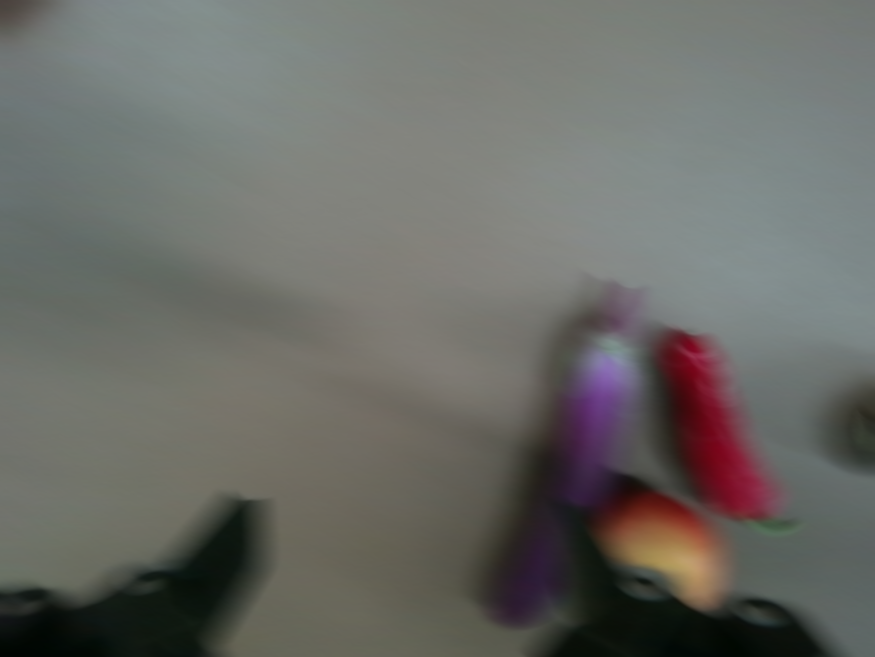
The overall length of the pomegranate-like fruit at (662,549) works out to 75 millimeters.
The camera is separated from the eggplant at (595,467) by 322 millimeters.
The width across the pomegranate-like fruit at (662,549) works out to 46 millimeters.
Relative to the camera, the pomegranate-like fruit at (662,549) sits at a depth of 307 millimeters.
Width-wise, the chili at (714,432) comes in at 33 millimeters.
